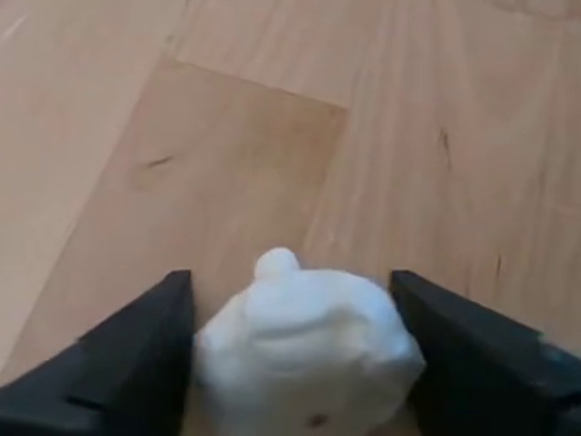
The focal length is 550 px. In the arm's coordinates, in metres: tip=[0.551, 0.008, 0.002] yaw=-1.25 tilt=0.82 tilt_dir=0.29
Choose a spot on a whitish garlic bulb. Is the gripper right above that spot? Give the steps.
Whitish garlic bulb: pixel (307, 361)
Spot straight below the gripper: (292, 305)
Error right in the image ≈ -0.001 m
Error up in the image ≈ -0.016 m
Image right, in the arm's axes = (cos(yaw), sin(yaw)) = (cos(-1.25), sin(-1.25)) = (0.315, -0.949)
Image up, in the arm's axes = (-sin(yaw), cos(yaw)) = (0.949, 0.315)
Move = error right × image right + error up × image up = -0.001 × (0.315, -0.949) + (-0.016) × (0.949, 0.315) = (-0.015, -0.004) m
New position = tip + move = (0.551, 0.008) + (-0.015, -0.004) = (0.536, 0.004) m
Distance to move = √((-0.015)² + (-0.004)²) = 0.016 m
Lined up (within 0.02 m)? 0.016 < 0.02, so yes
